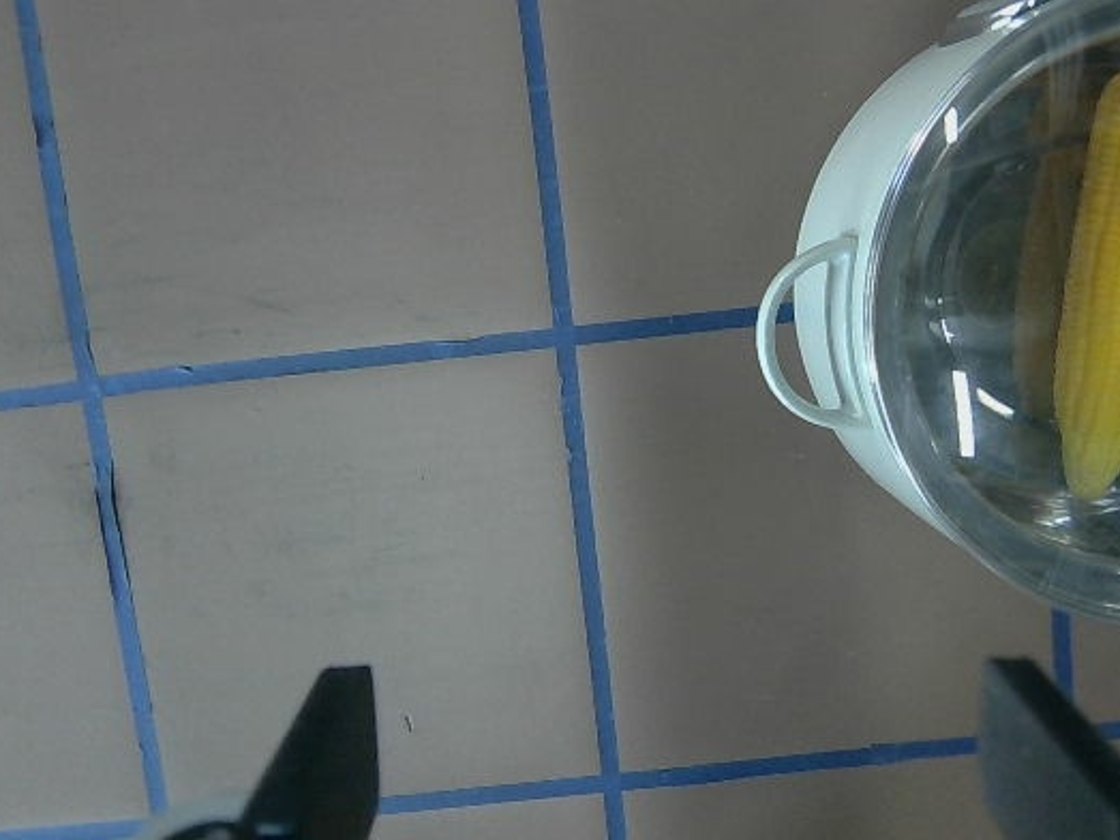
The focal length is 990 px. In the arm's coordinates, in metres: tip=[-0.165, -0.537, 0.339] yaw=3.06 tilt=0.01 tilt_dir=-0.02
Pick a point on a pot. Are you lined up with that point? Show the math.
Pot: at (960, 281)
Spot straight below the gripper: (625, 372)
Error right in the picture: about 0.151 m
Error up in the picture: about 0.046 m
Picture right, in the arm's axes = (cos(yaw), sin(yaw)) = (cos(3.06), sin(3.06)) = (-0.997, 0.082)
Picture up, in the arm's axes = (-sin(yaw), cos(yaw)) = (-0.082, -0.997)
Move = error right * picture right + error up * picture up = 0.151 * (-0.997, 0.082) + 0.046 * (-0.082, -0.997) = (-0.154, -0.033) m
New position = tip + move = (-0.165, -0.537) + (-0.154, -0.033) = (-0.319, -0.570) m
Length of the move = sqrt((-0.154)^2 + (-0.033)^2) = 0.157 m
Lined up (within 0.02 m)? 0.157 >= 0.02, so no
